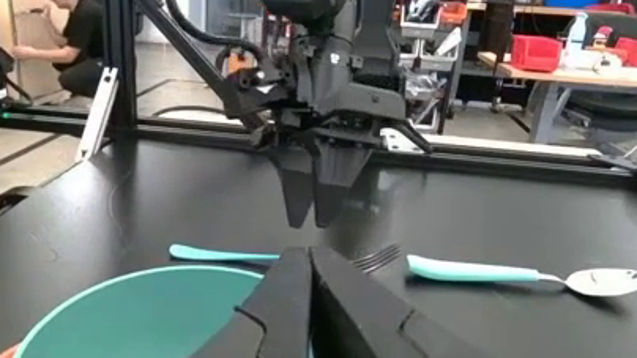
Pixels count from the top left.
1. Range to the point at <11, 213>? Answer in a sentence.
The point at <11, 213> has a depth from the camera of 0.47 m.
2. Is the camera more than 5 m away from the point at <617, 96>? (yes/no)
no
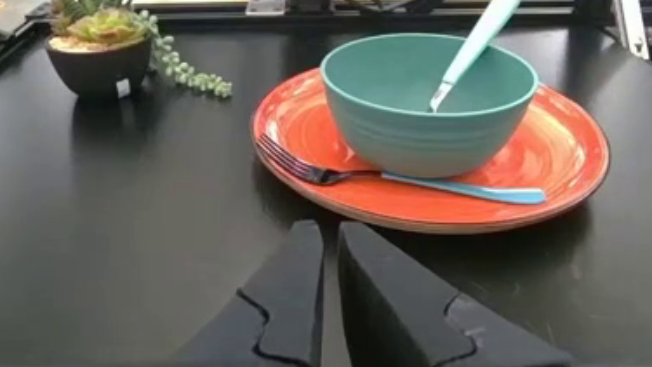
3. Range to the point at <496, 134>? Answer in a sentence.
The point at <496, 134> has a depth from the camera of 0.38 m.
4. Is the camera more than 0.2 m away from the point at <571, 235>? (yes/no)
yes
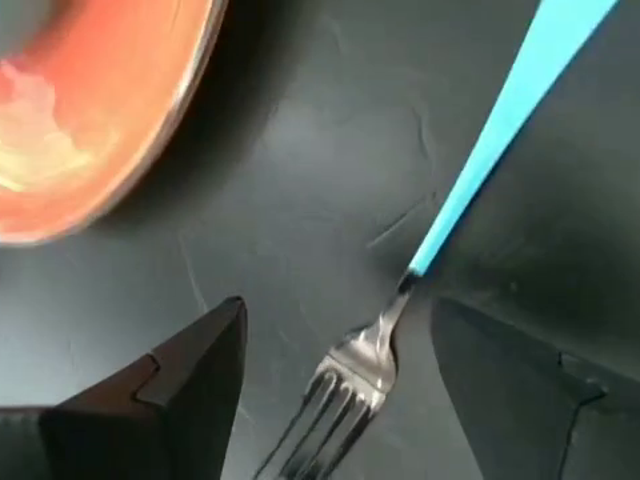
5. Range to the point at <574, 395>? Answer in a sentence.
The point at <574, 395> has a depth from the camera of 0.06 m.
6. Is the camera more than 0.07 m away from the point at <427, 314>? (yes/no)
yes
